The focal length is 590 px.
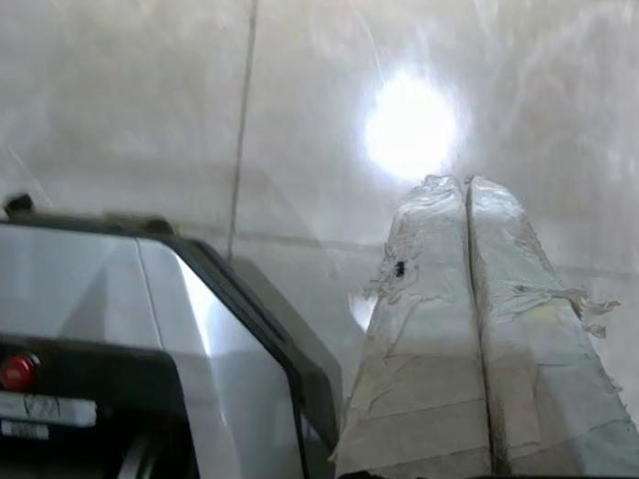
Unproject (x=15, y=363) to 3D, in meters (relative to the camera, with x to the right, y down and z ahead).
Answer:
(-0.241, 0.100, 0.516)

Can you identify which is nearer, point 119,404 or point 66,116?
point 119,404

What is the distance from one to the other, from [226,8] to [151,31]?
0.315 ft

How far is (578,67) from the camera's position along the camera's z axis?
26.17 inches

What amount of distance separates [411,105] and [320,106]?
10.9 cm

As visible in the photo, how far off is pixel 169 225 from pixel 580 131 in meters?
0.511

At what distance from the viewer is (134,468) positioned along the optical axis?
1.668ft

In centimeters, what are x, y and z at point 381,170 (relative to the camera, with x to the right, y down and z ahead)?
(7.6, -8.3, 70.9)

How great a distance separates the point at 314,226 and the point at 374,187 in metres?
0.087

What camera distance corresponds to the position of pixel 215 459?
19.70 inches

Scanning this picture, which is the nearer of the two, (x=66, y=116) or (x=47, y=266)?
(x=47, y=266)

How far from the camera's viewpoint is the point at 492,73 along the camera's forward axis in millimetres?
682

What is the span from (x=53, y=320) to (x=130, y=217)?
27.2cm

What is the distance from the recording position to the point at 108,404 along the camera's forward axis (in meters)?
0.510

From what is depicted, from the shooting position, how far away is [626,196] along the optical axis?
2.158 ft

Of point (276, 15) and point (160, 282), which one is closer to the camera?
point (160, 282)

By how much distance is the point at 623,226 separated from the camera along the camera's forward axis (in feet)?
2.163

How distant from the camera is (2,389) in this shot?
52.5 cm

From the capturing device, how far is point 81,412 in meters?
0.516

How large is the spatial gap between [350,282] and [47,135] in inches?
16.30

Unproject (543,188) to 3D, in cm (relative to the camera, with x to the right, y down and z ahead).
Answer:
(26.9, -6.1, 67.5)
